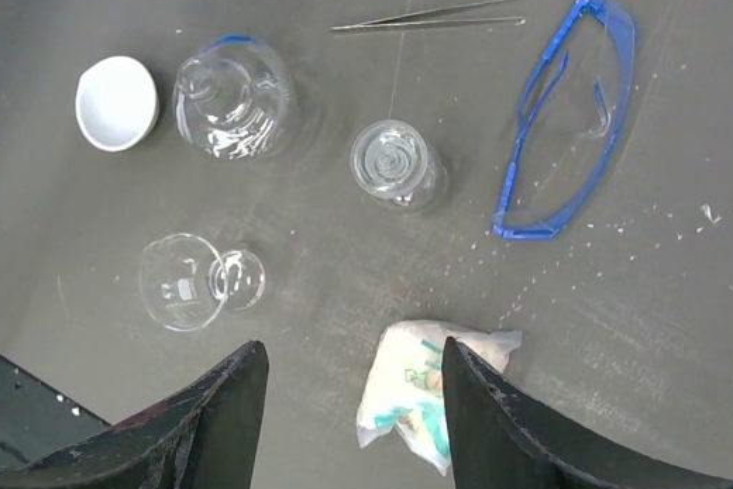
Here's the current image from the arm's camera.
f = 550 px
If something struck the small white dome at (x=116, y=103) on its right as seen in the photo, would the small white dome at (x=116, y=103) move toward the edge or the middle of the frame? Return JSON. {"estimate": "the edge"}
Between the claim that the white-and-teal packet at (x=432, y=386) is further left than the small white dome at (x=116, y=103) and the claim that the small white dome at (x=116, y=103) is further left than the white-and-teal packet at (x=432, y=386), which is mistaken, the first claim or the second claim? Return JSON. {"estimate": "the first claim"}
Which way, leftward or rightward in the camera's view, must the white-and-teal packet at (x=432, y=386) be slid to knock into the blue-rimmed goggles at (x=565, y=120)? Return JSON. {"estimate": "rightward"}
A caption banner slides in from one edge of the photo. From which edge, bottom or top, must it come to cover the white-and-teal packet at (x=432, y=386) before the small white dome at (x=116, y=103)? Return JSON. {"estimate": "bottom"}
On a centred gripper, which side is a bumper pad against the blue-rimmed goggles at (x=565, y=120) least needed, right or left? Return JSON. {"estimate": "left"}
